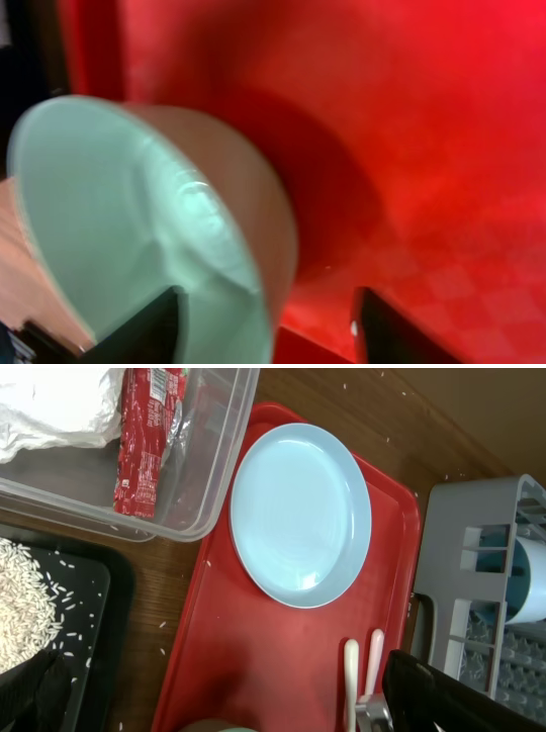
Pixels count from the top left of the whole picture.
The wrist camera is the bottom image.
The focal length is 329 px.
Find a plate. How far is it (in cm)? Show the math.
Location: (304, 514)
Edge pixels: (300, 424), (300, 608)
Apparent span = 608 - 424 = 184 px
Real span: about 18.4 cm
Distance from the camera = focal length * real span / apparent span = 329 * 18.4 / 184 = 32.9 cm
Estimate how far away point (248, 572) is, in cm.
30.0
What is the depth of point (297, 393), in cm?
35.3
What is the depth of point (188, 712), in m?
0.287
